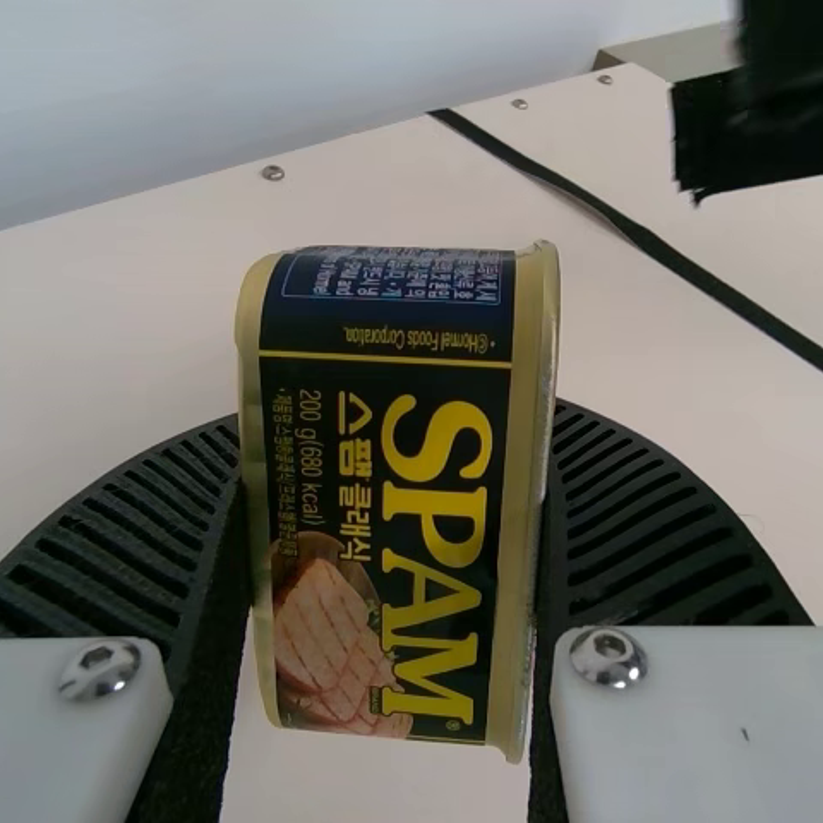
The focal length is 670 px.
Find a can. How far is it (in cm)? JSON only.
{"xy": [398, 367], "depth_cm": 9.7}
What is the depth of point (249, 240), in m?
0.377
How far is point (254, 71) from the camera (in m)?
0.451
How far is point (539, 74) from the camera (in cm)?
67.7
